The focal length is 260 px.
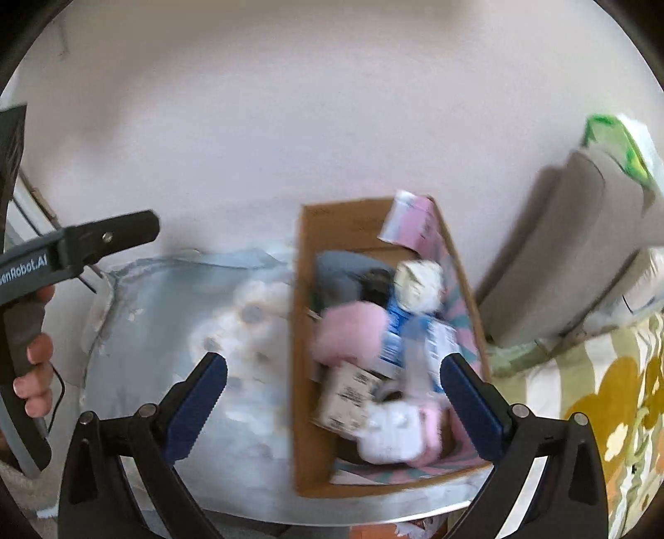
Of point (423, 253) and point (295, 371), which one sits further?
point (423, 253)

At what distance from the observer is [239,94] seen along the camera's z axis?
0.187 m

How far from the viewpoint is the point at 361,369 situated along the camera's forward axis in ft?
0.717

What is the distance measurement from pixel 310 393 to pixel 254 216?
226mm

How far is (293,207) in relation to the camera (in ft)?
1.008

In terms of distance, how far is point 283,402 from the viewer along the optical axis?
0.910 feet

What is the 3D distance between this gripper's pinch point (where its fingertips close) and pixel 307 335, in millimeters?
102

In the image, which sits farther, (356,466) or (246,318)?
(246,318)

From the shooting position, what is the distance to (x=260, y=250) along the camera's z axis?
36.1 cm

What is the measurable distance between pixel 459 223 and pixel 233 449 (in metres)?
0.419

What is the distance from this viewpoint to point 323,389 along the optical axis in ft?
0.707

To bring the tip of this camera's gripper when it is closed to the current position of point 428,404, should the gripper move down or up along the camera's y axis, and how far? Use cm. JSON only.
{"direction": "down", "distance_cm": 8.2}

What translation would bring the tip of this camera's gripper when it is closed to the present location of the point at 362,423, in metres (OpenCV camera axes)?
(0.027, 0.091, 0.070)

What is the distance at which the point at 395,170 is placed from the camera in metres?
0.261

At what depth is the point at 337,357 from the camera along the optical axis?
221 millimetres

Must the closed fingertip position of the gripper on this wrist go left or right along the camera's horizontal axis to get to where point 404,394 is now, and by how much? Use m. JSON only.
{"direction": "right", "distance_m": 0.068}

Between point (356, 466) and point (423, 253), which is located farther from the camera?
point (423, 253)

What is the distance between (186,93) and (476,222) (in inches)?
15.49

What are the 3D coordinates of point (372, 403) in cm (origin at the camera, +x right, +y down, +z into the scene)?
(3.8, 11.4, 21.1)

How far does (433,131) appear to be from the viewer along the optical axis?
21.7 cm

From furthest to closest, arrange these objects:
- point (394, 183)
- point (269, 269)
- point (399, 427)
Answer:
1. point (269, 269)
2. point (394, 183)
3. point (399, 427)

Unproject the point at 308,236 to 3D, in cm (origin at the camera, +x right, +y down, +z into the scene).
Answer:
(-2.7, -5.1, 30.4)

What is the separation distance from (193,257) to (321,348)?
27.3cm

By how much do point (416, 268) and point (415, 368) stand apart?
0.109m

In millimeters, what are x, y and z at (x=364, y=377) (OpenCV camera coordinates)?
(30, 89, 216)

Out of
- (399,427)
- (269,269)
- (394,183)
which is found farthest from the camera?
(269,269)

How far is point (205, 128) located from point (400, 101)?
0.649 feet
